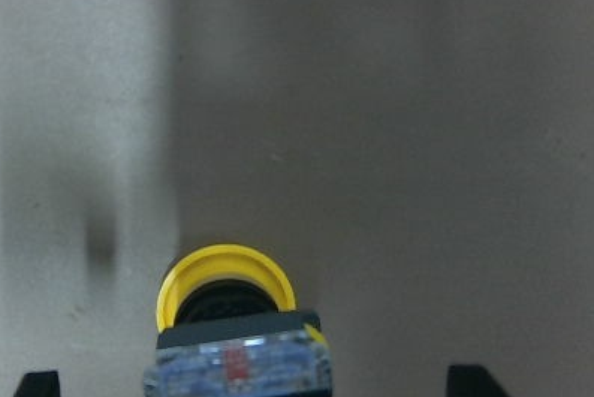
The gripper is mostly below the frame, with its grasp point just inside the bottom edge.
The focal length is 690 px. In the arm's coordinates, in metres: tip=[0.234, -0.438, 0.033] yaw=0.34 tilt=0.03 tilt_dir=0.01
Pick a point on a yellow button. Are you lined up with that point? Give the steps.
Yellow button: pixel (228, 375)
Going straight down, the gripper lands at: (249, 388)
Gap right in the picture: about -0.007 m
Gap up in the picture: about 0.016 m
Picture right, in the arm's axes = (cos(yaw), sin(yaw)) = (cos(0.34), sin(0.34)) = (0.943, 0.333)
Picture up, in the arm's axes = (-sin(yaw), cos(yaw)) = (-0.333, 0.943)
Move = gap right * picture right + gap up * picture up = -0.007 * (0.943, 0.333) + 0.016 * (-0.333, 0.943) = (-0.012, 0.013) m
Target = tip + move = (0.234, -0.438) + (-0.012, 0.013) = (0.222, -0.425) m
Distance to move = sqrt((-0.012)^2 + 0.013^2) = 0.018 m
Lined up (within 0.02 m)? 0.018 < 0.02, so yes
